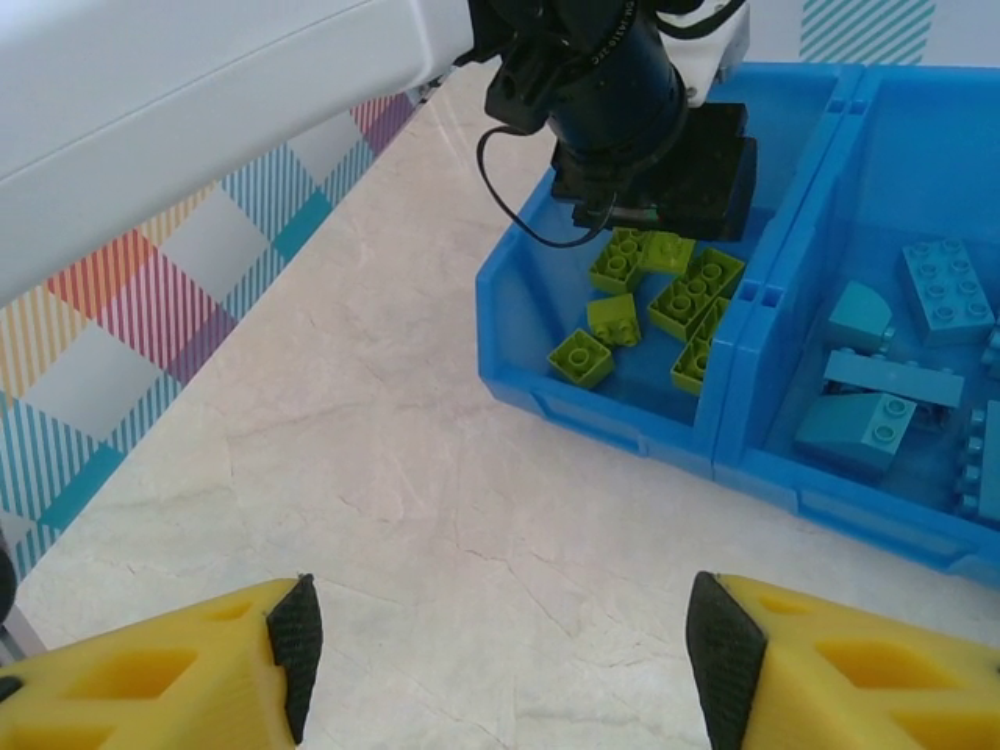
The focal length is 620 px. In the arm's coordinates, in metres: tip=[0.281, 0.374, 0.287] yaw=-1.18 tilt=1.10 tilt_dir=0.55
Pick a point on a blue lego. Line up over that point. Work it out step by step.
Blue lego: pixel (942, 288)
Spot straight below the gripper: (667, 744)
Error right in the picture ~ 0.197 m
Error up in the picture ~ 0.220 m
Picture right, in the arm's axes = (cos(yaw), sin(yaw)) = (cos(-1.18), sin(-1.18)) = (0.381, -0.925)
Picture up, in the arm's axes = (-sin(yaw), cos(yaw)) = (0.925, 0.381)
Move = error right * picture right + error up * picture up = 0.197 * (0.381, -0.925) + 0.220 * (0.925, 0.381) = (0.279, -0.098) m
Goal = tip + move = (0.281, 0.374) + (0.279, -0.098) = (0.560, 0.276) m
Length of the move = sqrt(0.279**2 + (-0.098)**2) = 0.296 m
Lined up already (within 0.02 m)? 0.296 >= 0.02, so no
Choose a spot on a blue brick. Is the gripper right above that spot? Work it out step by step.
Blue brick: pixel (852, 374)
Spot straight below the gripper: (667, 744)
Error right in the picture ~ 0.131 m
Error up in the picture ~ 0.168 m
Picture right, in the arm's axes = (cos(yaw), sin(yaw)) = (cos(-1.18), sin(-1.18)) = (0.381, -0.925)
Picture up, in the arm's axes = (-sin(yaw), cos(yaw)) = (0.925, 0.381)
Move = error right * picture right + error up * picture up = 0.131 * (0.381, -0.925) + 0.168 * (0.925, 0.381) = (0.205, -0.057) m
Goal = tip + move = (0.281, 0.374) + (0.205, -0.057) = (0.486, 0.317) m
Length of the move = sqrt(0.205**2 + (-0.057)**2) = 0.213 m
Lined up (within 0.02 m)? 0.213 >= 0.02, so no
